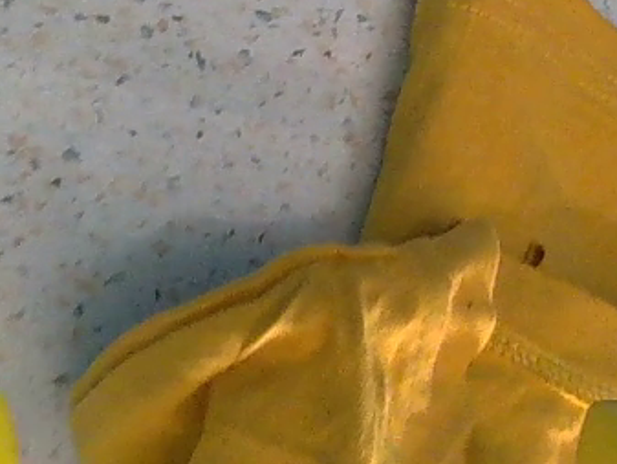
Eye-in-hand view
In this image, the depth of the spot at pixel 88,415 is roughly 14 centimetres.
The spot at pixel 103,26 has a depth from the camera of 16 centimetres.
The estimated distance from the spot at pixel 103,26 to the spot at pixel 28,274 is 6 centimetres.
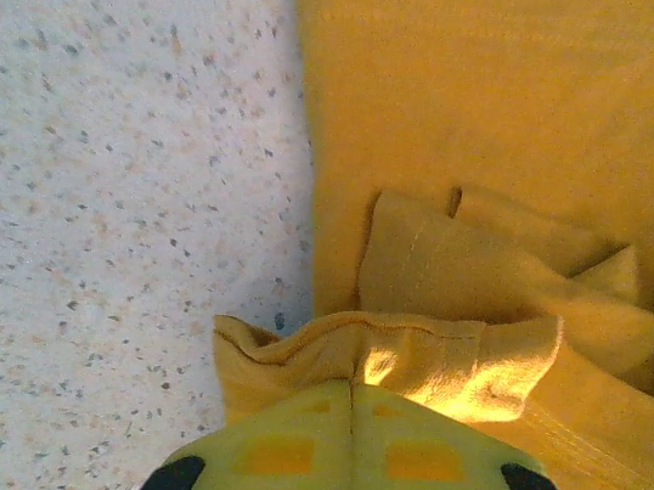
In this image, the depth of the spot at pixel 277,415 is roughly 8 centimetres.
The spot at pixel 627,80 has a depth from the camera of 15 centimetres.
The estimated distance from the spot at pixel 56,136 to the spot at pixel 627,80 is 19 centimetres.
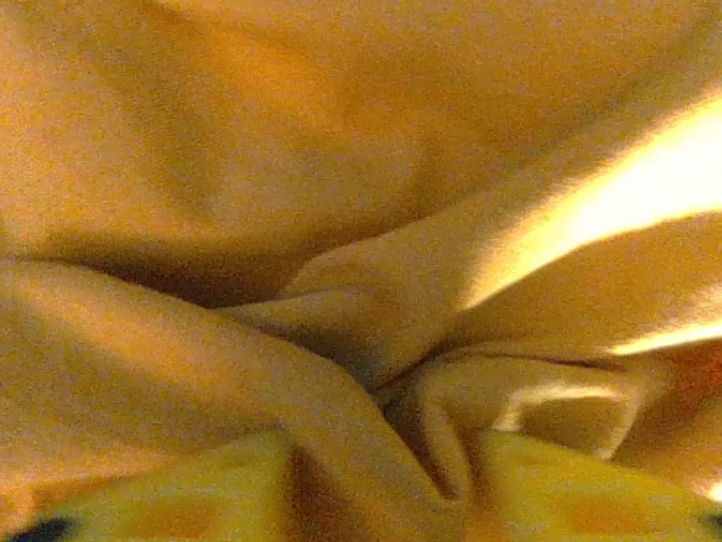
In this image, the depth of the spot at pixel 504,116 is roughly 10 centimetres.
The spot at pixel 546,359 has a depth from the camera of 10 centimetres.
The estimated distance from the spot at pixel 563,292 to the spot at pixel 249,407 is 6 centimetres.
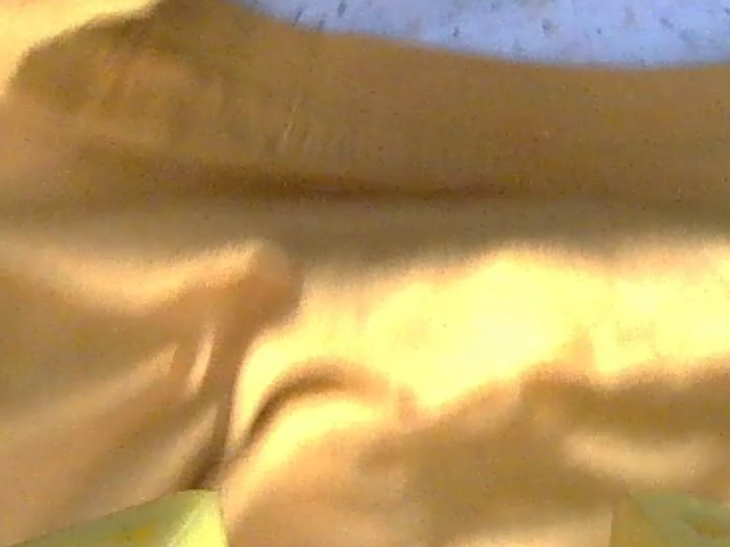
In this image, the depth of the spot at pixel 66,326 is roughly 18 centimetres.
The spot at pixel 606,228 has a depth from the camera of 14 centimetres.
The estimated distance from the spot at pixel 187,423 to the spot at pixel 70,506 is 4 centimetres.
